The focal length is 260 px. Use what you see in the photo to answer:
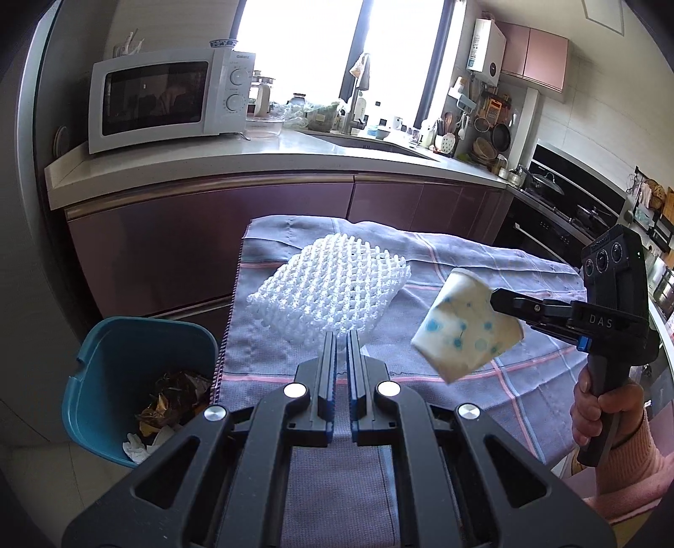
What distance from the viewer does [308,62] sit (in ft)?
3.150

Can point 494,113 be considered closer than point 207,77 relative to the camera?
No

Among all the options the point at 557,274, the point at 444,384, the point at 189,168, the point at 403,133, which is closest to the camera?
the point at 444,384

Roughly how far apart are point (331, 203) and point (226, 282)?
1.138 feet

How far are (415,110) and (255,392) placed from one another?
1.989 meters

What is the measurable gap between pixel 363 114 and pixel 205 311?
114.9 centimetres

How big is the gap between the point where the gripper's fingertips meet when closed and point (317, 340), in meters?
0.012

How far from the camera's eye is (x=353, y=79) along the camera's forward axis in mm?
1129

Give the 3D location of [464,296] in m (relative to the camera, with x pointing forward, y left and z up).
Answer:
(0.198, -0.103, -0.020)

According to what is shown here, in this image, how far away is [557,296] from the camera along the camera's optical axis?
0.442m

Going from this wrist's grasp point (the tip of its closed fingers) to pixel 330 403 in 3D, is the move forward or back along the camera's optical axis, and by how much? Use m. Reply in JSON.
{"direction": "back", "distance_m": 0.054}

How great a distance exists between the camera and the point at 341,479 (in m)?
0.142

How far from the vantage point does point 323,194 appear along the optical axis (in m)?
0.653

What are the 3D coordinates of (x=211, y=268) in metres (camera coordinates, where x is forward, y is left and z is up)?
(0.574, 0.310, 0.011)

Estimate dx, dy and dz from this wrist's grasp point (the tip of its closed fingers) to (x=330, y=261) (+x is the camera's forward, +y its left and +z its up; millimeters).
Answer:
(51, 7, 43)

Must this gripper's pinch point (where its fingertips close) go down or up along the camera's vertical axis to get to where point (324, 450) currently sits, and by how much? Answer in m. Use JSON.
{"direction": "down", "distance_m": 0.096}

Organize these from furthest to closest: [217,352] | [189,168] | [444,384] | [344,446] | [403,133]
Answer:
[403,133]
[189,168]
[217,352]
[444,384]
[344,446]

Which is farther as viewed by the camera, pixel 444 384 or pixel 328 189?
pixel 328 189

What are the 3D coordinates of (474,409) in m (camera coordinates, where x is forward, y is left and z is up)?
(0.067, -0.044, -0.044)

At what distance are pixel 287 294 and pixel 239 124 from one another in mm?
663

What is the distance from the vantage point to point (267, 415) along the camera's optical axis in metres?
0.067

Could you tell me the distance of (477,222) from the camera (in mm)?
1457

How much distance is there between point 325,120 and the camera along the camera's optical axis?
999 millimetres

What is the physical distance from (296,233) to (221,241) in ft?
0.866

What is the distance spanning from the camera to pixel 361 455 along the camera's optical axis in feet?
0.528

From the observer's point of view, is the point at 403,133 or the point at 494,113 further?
the point at 494,113

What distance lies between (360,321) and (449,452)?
95 mm
